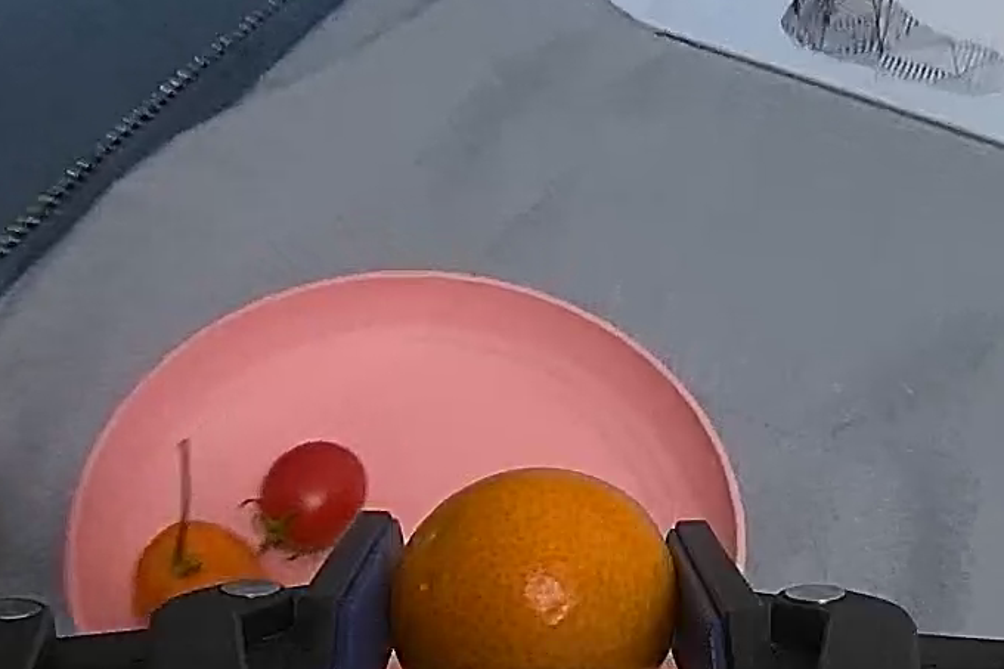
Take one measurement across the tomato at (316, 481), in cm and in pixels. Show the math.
Actual size ≈ 3.6 cm
Edges: (291, 554), (331, 442)
Size in the image = √((331 - 291)² + (554 - 442)²) = 119 px
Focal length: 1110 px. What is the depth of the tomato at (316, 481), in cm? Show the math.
Depth = focal length × actual size / size in the image = 1110 × 3.6 / 119 = 33.6 cm
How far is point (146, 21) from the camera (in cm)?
42.7
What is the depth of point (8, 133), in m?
0.367
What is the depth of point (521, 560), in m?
0.121
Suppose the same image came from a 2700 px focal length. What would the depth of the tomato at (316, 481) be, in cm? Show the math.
Depth = focal length × actual size / size in the image = 2700 × 3.6 / 119 = 81.7 cm
